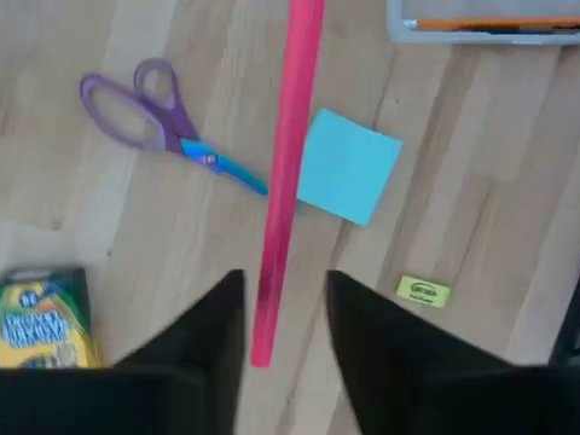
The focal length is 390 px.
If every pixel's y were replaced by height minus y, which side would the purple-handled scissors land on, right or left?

Left

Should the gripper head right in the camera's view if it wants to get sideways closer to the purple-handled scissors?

No

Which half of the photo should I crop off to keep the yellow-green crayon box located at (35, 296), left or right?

Right

